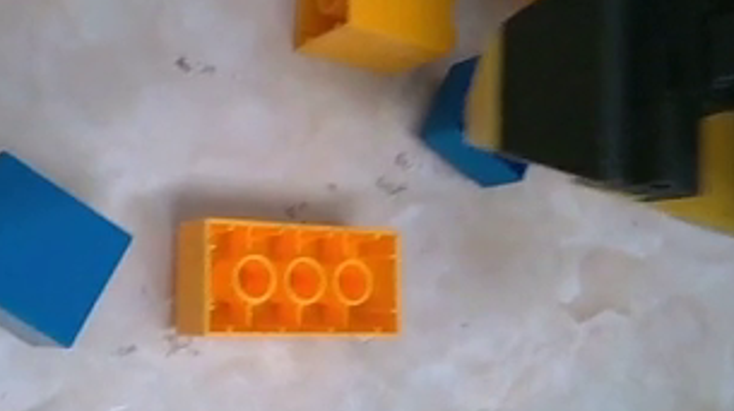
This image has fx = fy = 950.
teleop here, will the orange-yellow brick @ (280, 280) fit between the pads at 1 cm open? Reply YES or NO.
Answer:
NO
Which is closer to the camera if you compare the orange-yellow brick @ (280, 280) and the small blue brick @ (446, 111)? Answer in a sentence.
Answer:
For the orange-yellow brick @ (280, 280) versus the small blue brick @ (446, 111), closer to the camera is the orange-yellow brick.
Distance, the orange-yellow brick @ (280, 280) to the small blue brick @ (446, 111)? Answer in a sentence.
Answer:
The estimated distance from the small blue brick @ (446, 111) to the orange-yellow brick @ (280, 280) is 9.0 cm.
